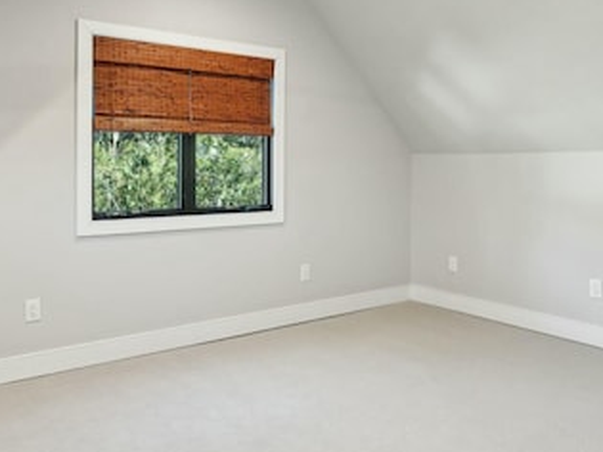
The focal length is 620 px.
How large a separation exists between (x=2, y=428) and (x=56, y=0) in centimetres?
226

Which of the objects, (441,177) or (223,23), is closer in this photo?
(223,23)

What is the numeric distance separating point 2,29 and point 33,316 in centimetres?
159

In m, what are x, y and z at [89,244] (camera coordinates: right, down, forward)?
(-1.26, 0.10, 3.66)

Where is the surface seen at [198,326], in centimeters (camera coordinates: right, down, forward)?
(-68, 65, 412)

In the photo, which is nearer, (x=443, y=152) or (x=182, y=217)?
(x=182, y=217)

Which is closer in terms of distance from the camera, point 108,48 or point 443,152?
point 108,48

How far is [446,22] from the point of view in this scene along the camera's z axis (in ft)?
12.9

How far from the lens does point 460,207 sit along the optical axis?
195 inches

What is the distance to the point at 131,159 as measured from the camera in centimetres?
389

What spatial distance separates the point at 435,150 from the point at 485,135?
22.9 inches

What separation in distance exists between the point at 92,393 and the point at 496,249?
3.01 meters

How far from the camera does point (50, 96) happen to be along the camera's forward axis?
3457 millimetres

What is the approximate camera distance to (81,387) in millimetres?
3326

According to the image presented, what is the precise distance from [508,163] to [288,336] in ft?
6.78

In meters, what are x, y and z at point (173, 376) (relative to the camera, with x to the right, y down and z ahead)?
(-0.71, 0.82, 3.51)

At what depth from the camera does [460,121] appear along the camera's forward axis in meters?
4.62

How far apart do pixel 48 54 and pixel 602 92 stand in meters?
3.26

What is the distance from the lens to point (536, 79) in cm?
387

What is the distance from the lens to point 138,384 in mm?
3386

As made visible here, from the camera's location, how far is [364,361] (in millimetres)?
3768
